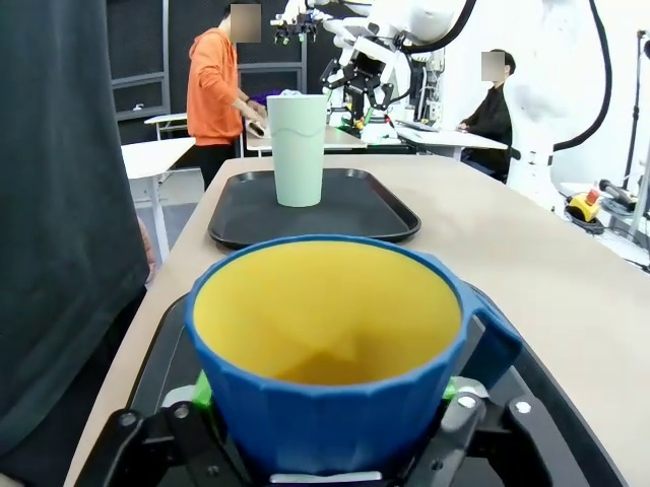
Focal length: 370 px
What is the distance between the mug near (x=325, y=305) and the point at (x=134, y=94), measured point to point? A rough figure will do.
The vector from the mug near (x=325, y=305) to the point at (x=134, y=94) has a length of 472 cm.
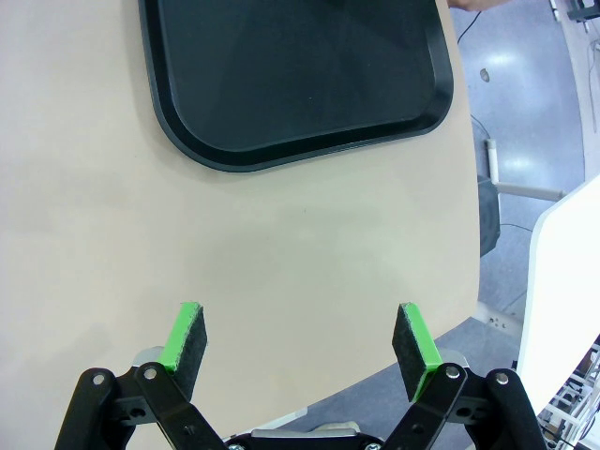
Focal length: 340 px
What is the distance between the bare table near (x=281, y=253) and the point at (x=461, y=215), measured point to point? A rough figure will do.
The vector from the bare table near (x=281, y=253) to the point at (x=461, y=215) has a length of 21 cm.
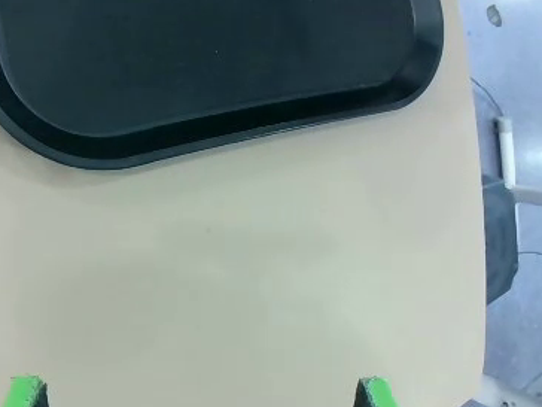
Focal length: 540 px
What is the distance between the black tray near (x=203, y=17) and the point at (x=234, y=6), measured point to point? A rough figure will do.
The vector from the black tray near (x=203, y=17) to the point at (x=234, y=6) has a length of 2 cm.
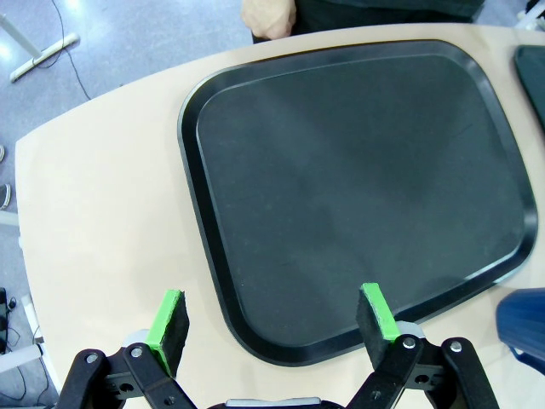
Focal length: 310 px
What is the distance between the point at (x=482, y=390) and the bare tray near (x=341, y=187), measured point to point? A rough figure will do.
The vector from the point at (x=482, y=390) to the bare tray near (x=341, y=187) has a length of 21 cm.
